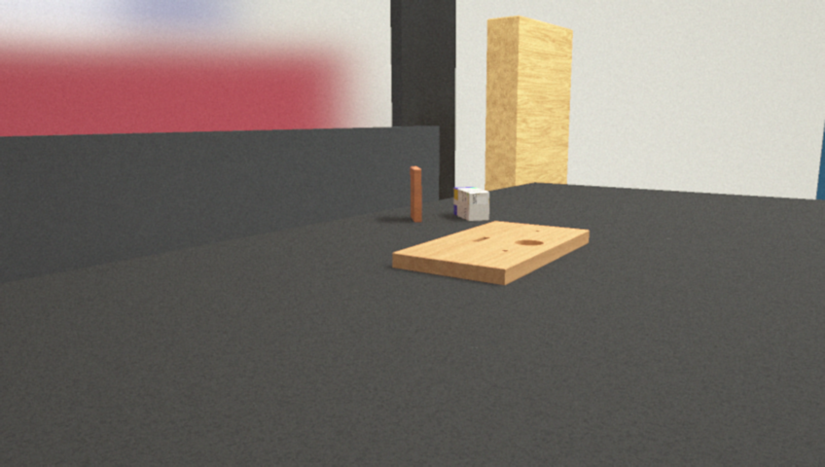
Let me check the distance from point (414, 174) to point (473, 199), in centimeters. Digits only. 8.0
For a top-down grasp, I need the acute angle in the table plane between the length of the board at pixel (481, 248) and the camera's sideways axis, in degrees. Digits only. 56
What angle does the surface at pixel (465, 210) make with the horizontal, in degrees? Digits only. 90
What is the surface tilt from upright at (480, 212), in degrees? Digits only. 0
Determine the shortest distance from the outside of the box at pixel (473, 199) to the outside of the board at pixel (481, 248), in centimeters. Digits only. 8.0
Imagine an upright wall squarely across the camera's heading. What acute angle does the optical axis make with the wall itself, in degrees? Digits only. 79
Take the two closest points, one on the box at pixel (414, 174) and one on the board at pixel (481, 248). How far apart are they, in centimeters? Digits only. 10.9
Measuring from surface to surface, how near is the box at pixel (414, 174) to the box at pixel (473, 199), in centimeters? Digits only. 5.3
